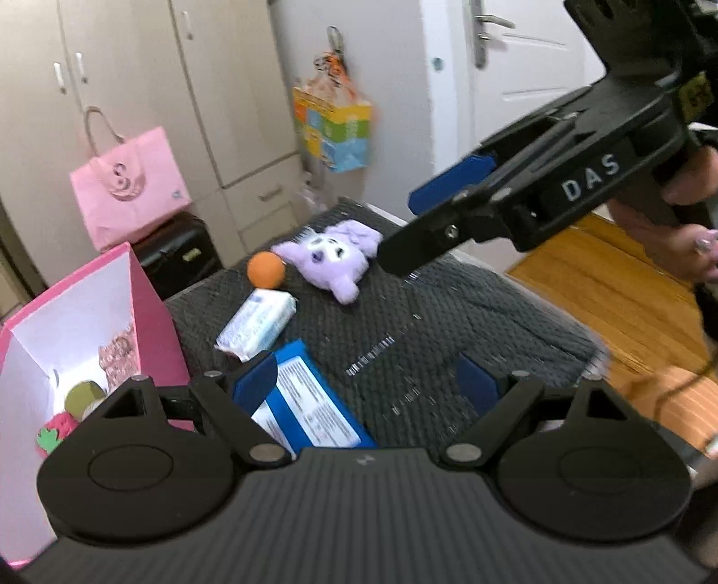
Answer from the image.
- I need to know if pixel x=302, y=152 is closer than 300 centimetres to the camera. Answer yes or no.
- Yes
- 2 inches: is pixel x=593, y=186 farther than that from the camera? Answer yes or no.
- Yes
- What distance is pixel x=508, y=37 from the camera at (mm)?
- 699 millimetres
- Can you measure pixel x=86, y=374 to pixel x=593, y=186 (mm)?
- 463 millimetres
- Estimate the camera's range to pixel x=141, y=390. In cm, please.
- 7.6 centimetres
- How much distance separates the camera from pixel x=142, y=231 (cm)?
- 77.5 centimetres
